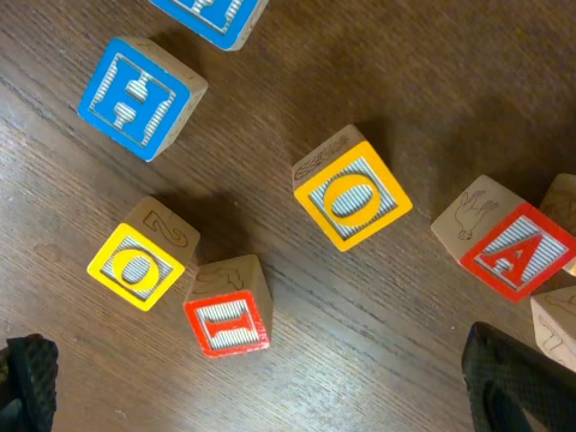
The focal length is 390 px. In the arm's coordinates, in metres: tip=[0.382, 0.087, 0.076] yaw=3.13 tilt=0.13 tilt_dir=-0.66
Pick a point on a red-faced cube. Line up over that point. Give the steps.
Red-faced cube: pixel (227, 305)
Going straight down, the gripper lands at: (266, 223)
Offset right in the image ≈ -0.013 m
Offset up in the image ≈ -0.024 m
Image right, in the arm's axes = (cos(yaw), sin(yaw)) = (cos(3.13), sin(3.13)) = (-1.000, 0.012)
Image up, in the arm's axes = (-sin(yaw), cos(yaw)) = (-0.012, -1.000)
Move = offset right × image right + offset up × image up = -0.013 × (-1.000, 0.012) + (-0.024) × (-0.012, -1.000) = (0.013, 0.024) m
Goal = tip + move = (0.382, 0.087) + (0.013, 0.024) = (0.395, 0.111) m
Distance to move = √(0.013² + 0.024²) = 0.027 m
Already lined up (within 0.02 m)? 0.027 ≥ 0.02, so no
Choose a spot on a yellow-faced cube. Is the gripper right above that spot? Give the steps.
Yellow-faced cube: pixel (349, 193)
Going straight down, the gripper lands at: (266, 223)
Offset right in the image ≈ 0.030 m
Offset up in the image ≈ 0.025 m
Image right, in the arm's axes = (cos(yaw), sin(yaw)) = (cos(3.13), sin(3.13)) = (-1.000, 0.012)
Image up, in the arm's axes = (-sin(yaw), cos(yaw)) = (-0.012, -1.000)
Move = offset right × image right + offset up × image up = 0.030 × (-1.000, 0.012) + 0.025 × (-0.012, -1.000) = (-0.030, -0.025) m
Goal = tip + move = (0.382, 0.087) + (-0.030, -0.025) = (0.352, 0.062) m
Distance to move = √((-0.030)² + (-0.025)²) = 0.039 m
Lined up (within 0.02 m)? 0.039 ≥ 0.02, so no
